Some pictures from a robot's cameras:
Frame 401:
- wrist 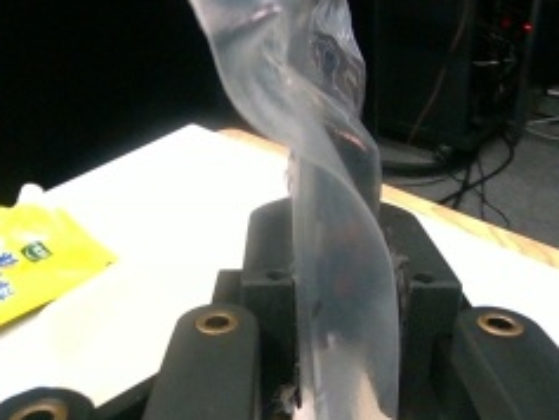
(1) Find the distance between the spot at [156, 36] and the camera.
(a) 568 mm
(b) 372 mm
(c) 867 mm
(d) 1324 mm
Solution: d
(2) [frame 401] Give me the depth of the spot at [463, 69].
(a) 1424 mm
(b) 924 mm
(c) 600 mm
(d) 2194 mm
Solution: a
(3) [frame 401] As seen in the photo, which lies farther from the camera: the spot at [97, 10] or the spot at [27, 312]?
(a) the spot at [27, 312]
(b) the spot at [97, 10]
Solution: b
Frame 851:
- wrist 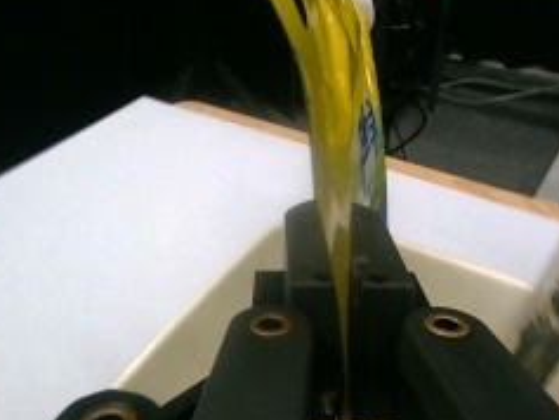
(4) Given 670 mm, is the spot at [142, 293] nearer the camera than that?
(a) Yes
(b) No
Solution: a
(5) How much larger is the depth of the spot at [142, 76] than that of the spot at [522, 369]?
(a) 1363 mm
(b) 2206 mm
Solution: a
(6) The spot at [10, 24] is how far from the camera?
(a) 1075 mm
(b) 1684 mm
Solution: a
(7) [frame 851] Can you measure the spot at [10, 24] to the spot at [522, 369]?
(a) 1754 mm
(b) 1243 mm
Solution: b
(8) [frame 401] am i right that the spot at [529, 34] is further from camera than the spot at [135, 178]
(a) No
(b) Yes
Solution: b
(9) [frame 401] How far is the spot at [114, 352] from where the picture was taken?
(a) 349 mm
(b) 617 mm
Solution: a
